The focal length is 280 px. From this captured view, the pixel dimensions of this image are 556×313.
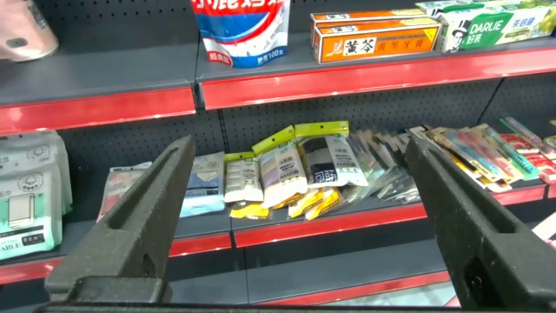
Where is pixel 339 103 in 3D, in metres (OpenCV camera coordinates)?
(0.189, -0.150, 0.840)

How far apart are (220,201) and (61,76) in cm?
41.1

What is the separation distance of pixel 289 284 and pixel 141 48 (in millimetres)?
827

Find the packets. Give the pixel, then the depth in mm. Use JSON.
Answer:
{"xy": [287, 169], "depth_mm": 734}

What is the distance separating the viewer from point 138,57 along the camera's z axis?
1.571 ft

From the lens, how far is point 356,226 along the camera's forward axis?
720 millimetres

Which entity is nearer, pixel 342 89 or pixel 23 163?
pixel 342 89

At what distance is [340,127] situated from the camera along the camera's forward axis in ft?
2.649

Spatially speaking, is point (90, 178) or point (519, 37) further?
point (90, 178)

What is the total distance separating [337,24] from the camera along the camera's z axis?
433 millimetres

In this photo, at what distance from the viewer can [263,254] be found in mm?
992

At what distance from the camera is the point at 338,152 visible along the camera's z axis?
746mm

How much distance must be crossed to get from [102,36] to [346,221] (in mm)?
655

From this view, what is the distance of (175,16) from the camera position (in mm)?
616

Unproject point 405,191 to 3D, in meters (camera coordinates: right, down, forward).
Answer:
(0.333, 0.092, 0.731)

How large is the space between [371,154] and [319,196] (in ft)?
0.734

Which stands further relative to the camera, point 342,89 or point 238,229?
point 238,229

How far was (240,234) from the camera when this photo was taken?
2.299ft
